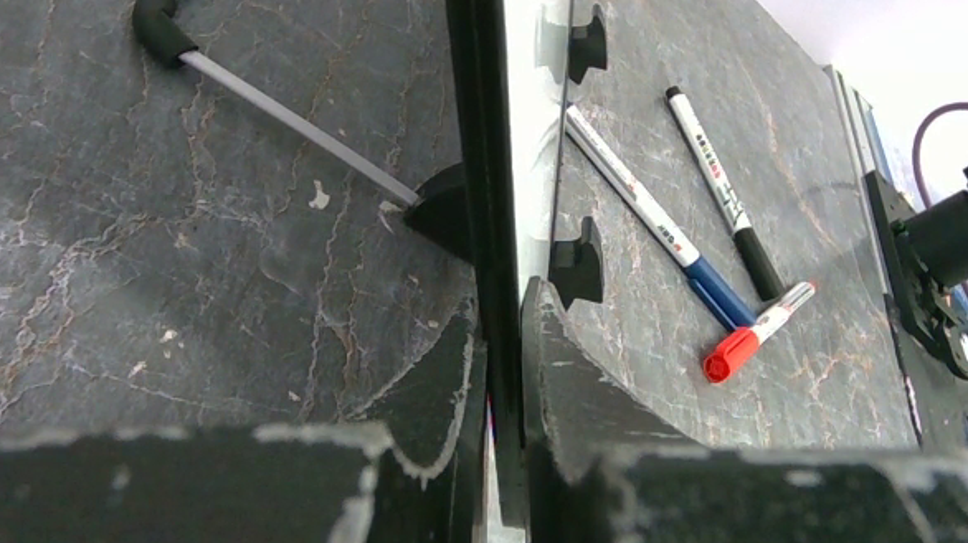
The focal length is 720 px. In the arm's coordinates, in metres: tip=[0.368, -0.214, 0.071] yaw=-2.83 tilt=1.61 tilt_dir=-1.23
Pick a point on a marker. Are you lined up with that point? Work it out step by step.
Marker: pixel (765, 278)
Spot straight below the gripper: (365, 412)
Gap right in the image ≈ 0.217 m
Gap up in the image ≈ 0.140 m
Image right, in the arm's axes = (cos(yaw), sin(yaw)) = (cos(-2.83), sin(-2.83)) = (-0.952, -0.307)
Image up, in the arm's axes = (-sin(yaw), cos(yaw)) = (0.307, -0.952)
Move = gap right · image right + gap up · image up = 0.217 · (-0.952, -0.307) + 0.140 · (0.307, -0.952) = (-0.164, -0.200) m
Goal = tip + move = (0.368, -0.214) + (-0.164, -0.200) = (0.204, -0.414) m
Length of the move = √((-0.164)² + (-0.200)²) = 0.259 m
Lined up (within 0.02 m)? 0.259 ≥ 0.02, so no
